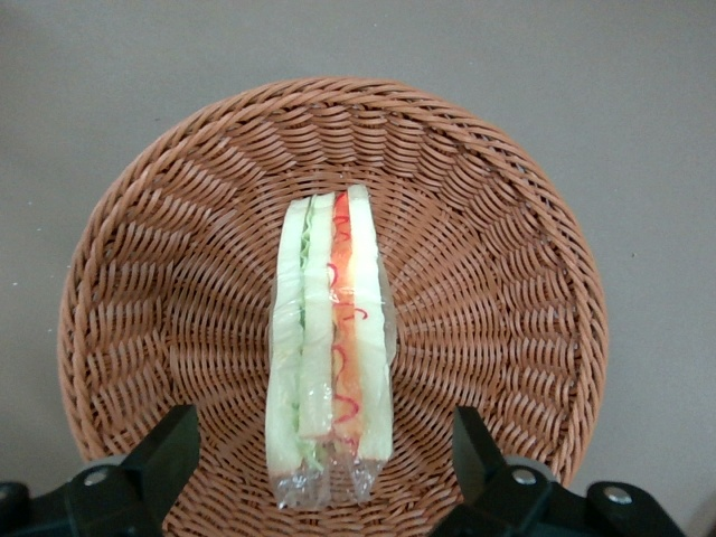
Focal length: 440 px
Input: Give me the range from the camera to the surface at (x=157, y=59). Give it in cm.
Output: 27.0 cm.
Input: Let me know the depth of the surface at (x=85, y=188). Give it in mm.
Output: It's about 274 mm away.
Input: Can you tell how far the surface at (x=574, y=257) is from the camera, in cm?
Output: Approximately 22.4 cm.
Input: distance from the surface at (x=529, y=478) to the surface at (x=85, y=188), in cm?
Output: I'd say 29.4 cm.
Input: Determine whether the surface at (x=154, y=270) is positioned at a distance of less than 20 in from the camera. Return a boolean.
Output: True
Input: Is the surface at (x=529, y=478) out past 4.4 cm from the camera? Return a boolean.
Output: True
